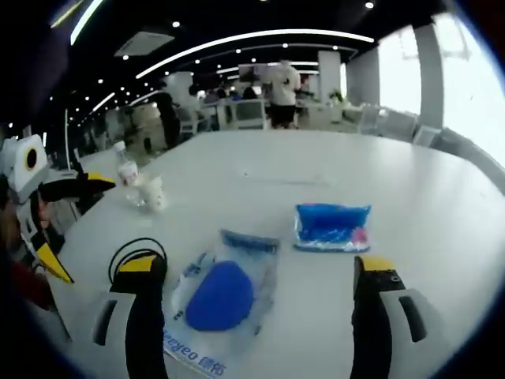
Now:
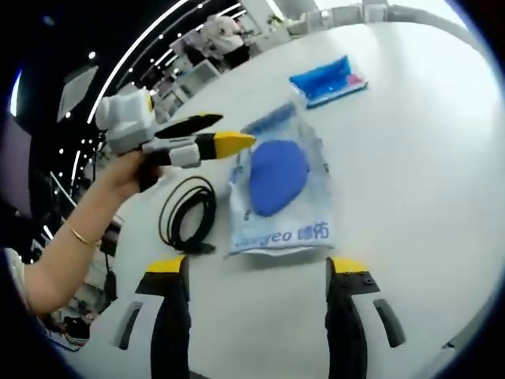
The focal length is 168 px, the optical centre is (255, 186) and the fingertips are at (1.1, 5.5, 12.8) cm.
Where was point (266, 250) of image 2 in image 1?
[174, 354]
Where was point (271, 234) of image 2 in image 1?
[183, 345]
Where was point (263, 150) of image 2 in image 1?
[222, 269]
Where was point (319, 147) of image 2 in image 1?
[266, 309]
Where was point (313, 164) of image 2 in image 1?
[252, 316]
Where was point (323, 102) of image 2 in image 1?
[314, 249]
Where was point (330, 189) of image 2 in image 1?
[248, 347]
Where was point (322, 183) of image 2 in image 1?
[245, 338]
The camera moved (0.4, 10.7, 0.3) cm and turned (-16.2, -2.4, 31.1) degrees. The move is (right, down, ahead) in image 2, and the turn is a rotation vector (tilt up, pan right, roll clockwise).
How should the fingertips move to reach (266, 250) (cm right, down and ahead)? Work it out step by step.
In image 1: (174, 354)
Lens distortion: too large to triangulate
Depth by eye ~ 13.4 cm
Right of the camera ~ 0.9 cm
Down from the camera ~ 5.4 cm
From the fingertips = (right, down, depth) - fingertips = (0.9, 5.4, 13.4) - (1.1, 5.5, 12.8) = (-0.2, -0.1, 0.6) cm
Would closing now pinch that exact spot? maybe
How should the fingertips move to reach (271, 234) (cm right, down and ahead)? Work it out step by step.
In image 1: (183, 345)
Lens distortion: too large to triangulate
Depth by eye ~ 15.1 cm
Right of the camera = (x - centre x) * depth / focal length = (271 - 255) * 15.1 / 168 = 1.4 cm
Down from the camera = (y - centre y) * depth / focal length = (234 - 186) * 15.1 / 168 = 4.3 cm
From the fingertips = (right, down, depth) - fingertips = (1.4, 4.3, 15.1) - (1.1, 5.5, 12.8) = (0.3, -1.2, 2.3) cm
Would closing now pinch that exact spot? no
